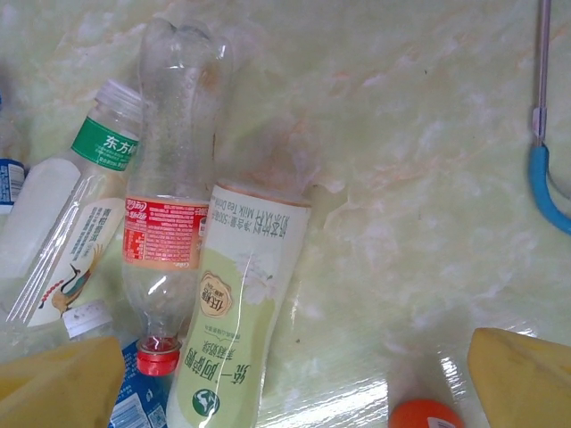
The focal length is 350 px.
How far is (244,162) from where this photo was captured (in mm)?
268

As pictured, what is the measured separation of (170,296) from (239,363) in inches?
2.70

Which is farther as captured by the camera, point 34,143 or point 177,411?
point 34,143

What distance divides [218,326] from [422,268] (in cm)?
14.0

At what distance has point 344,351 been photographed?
0.825 feet

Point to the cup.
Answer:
[426,415]

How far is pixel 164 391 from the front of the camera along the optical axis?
0.28m

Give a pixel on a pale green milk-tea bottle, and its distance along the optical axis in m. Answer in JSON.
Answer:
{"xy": [236, 312], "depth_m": 0.209}

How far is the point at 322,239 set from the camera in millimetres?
253

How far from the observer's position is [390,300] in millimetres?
242

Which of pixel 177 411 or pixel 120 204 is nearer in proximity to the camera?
pixel 177 411

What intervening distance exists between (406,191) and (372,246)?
0.04 m

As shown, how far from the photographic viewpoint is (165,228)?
0.22 metres

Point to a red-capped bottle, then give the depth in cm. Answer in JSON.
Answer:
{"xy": [169, 205], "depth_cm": 22.2}

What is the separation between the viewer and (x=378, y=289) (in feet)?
0.80

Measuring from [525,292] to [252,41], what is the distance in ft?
0.85

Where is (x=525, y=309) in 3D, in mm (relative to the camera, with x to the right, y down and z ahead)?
(151, 61, 219)

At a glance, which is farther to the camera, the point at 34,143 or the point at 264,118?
the point at 34,143

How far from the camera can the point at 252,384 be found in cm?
22.5

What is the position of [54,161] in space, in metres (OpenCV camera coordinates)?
(-0.170, -0.039, 0.251)
